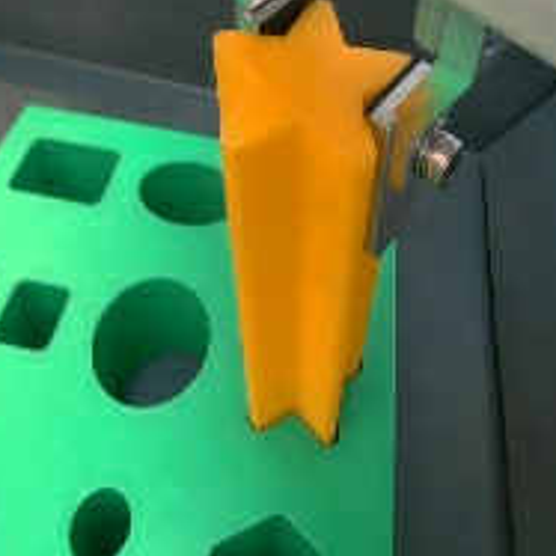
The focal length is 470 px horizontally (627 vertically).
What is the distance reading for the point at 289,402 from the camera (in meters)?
0.194

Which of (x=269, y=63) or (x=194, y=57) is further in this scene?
(x=194, y=57)

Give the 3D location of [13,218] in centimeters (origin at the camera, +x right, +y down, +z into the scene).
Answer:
(-13.8, -2.3, 24.9)

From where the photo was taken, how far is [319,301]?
0.142 metres

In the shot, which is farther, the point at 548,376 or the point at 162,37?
the point at 162,37

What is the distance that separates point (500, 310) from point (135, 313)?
22.1 centimetres

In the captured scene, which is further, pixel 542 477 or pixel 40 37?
pixel 40 37

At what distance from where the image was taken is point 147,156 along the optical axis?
0.276m

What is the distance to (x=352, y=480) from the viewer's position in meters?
0.190

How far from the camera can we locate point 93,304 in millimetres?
226

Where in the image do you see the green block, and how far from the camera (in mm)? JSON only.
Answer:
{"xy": [13, 444], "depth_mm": 193}

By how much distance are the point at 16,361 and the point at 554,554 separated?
0.833 feet

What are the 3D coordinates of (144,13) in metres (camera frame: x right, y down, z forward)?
(-0.105, -0.157, 0.369)

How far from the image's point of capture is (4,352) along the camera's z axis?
212mm

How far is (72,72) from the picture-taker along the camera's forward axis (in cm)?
39.9

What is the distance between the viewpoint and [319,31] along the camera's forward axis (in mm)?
129

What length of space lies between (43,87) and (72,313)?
230 millimetres
